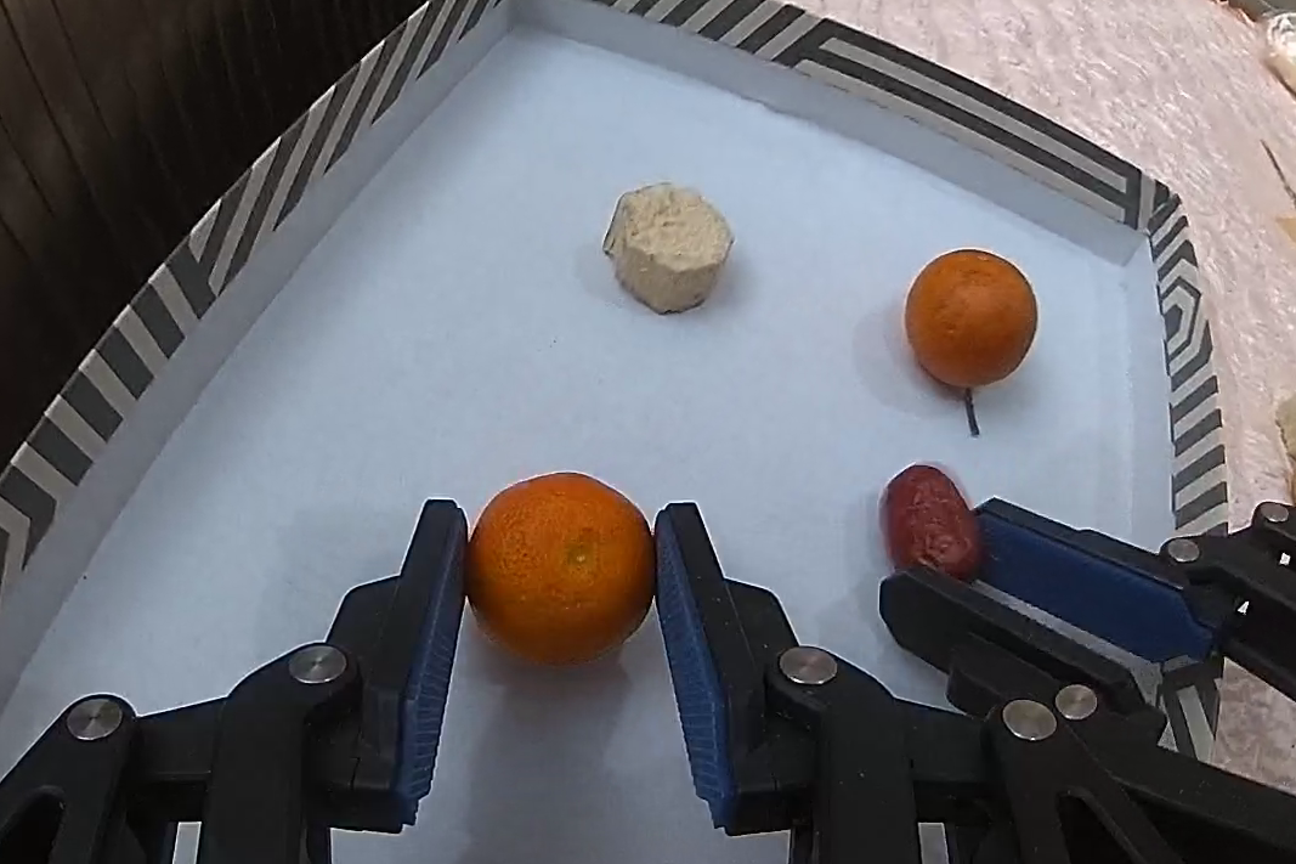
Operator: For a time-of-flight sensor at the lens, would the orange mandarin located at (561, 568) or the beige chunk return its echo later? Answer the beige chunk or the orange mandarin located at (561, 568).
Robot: the beige chunk
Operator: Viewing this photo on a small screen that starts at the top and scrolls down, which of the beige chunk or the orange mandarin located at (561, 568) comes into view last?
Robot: the orange mandarin
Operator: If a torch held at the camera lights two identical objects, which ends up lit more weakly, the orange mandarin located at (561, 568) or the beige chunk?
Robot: the beige chunk
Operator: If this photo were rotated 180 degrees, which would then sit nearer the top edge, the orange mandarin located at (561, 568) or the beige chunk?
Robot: the orange mandarin
